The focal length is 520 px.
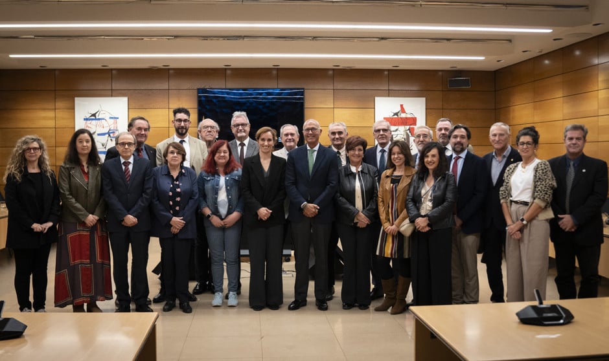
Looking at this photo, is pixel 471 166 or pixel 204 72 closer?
pixel 471 166

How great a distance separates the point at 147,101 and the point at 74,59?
5.83 ft

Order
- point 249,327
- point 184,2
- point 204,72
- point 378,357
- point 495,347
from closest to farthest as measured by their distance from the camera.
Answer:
point 495,347 < point 378,357 < point 249,327 < point 184,2 < point 204,72

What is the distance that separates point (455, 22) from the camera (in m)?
7.80

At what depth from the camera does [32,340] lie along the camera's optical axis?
2.45m

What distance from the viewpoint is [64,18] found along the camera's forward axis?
7316 mm

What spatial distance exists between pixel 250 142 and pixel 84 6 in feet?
11.0

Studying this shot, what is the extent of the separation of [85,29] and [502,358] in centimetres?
827

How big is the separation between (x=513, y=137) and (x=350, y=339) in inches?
353

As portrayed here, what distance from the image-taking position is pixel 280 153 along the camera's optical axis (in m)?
6.20

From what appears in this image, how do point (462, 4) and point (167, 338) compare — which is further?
point (462, 4)

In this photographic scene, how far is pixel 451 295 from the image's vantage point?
4961 mm

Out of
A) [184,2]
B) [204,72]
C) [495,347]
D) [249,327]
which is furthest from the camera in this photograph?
[204,72]

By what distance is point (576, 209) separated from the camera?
4.66m

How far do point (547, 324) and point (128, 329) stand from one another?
6.94 feet

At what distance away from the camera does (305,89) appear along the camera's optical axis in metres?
11.6

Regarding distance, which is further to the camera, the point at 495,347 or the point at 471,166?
the point at 471,166

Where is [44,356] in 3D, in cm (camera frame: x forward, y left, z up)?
(225, 114, -77)

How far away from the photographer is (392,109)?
38.6 feet

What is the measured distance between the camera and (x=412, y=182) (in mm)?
4824

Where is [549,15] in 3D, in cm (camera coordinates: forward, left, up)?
(779, -370, 250)

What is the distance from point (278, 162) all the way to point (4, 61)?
8137 millimetres

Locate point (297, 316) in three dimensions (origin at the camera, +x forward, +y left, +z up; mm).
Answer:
(4984, 72, -1319)
